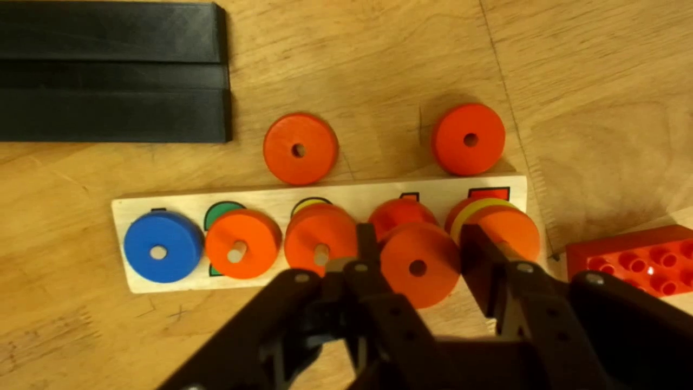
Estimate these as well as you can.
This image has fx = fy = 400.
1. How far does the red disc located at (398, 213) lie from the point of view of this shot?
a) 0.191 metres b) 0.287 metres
a
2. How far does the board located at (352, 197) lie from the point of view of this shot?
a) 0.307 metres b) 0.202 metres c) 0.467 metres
b
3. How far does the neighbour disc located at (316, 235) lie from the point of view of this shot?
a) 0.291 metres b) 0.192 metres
b
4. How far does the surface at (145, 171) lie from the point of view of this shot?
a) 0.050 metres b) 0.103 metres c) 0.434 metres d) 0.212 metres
d
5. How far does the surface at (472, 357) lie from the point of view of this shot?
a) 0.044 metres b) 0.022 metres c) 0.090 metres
c
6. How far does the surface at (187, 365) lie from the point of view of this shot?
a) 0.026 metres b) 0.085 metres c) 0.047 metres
b
